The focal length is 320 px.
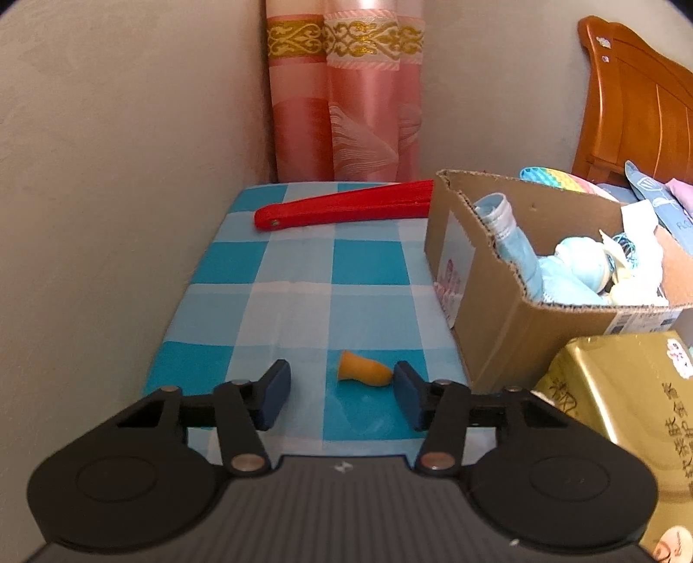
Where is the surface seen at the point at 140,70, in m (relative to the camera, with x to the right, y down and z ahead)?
(-0.121, -0.133, 0.130)

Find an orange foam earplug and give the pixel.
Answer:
(363, 368)

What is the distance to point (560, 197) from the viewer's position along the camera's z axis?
20.9cm

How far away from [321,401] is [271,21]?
472mm

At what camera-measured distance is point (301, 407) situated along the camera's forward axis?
15.5 centimetres

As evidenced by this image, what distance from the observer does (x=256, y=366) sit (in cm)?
17.4

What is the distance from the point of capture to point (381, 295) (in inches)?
8.56

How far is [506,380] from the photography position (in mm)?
137

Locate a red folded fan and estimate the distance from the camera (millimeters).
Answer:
(347,208), 285 millimeters

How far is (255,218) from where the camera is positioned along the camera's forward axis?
28.2 centimetres

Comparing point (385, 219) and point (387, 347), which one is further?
point (385, 219)

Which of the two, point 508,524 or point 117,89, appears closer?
point 508,524

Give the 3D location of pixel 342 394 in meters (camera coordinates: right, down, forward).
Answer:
(0.000, 0.053, 0.161)

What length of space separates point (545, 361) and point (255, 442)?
0.414ft

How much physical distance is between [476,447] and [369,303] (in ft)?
0.375

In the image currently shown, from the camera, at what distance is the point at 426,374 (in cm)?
16.9

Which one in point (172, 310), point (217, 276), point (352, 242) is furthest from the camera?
point (352, 242)

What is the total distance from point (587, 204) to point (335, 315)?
0.757 ft

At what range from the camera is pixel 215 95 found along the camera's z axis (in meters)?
0.249
